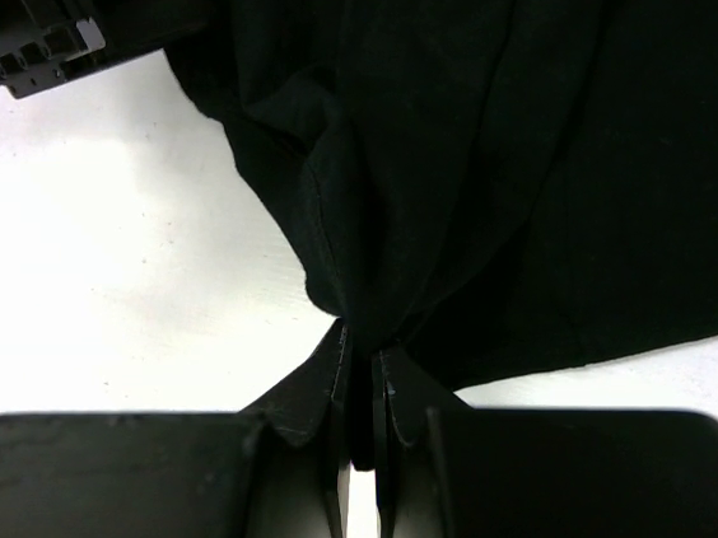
the surface at <397, 32> depth (from camera)	20 cm
the surface at <266, 90> depth (from camera)	22 cm
the surface at <536, 258> depth (from camera)	20 cm
the surface at <396, 141> depth (from camera)	18 cm
the surface at <708, 533> depth (from camera)	3 cm
